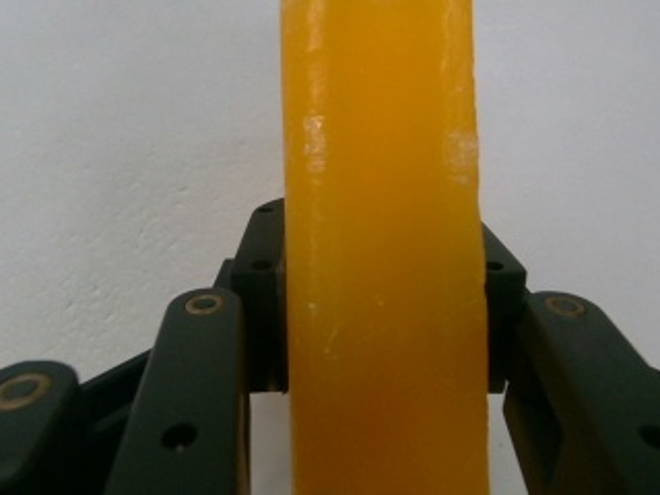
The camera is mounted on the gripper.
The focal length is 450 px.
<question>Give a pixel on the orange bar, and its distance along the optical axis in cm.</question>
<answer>column 384, row 248, 7.5cm</answer>
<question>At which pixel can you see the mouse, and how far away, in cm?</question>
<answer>I can't find the mouse in this picture.</answer>
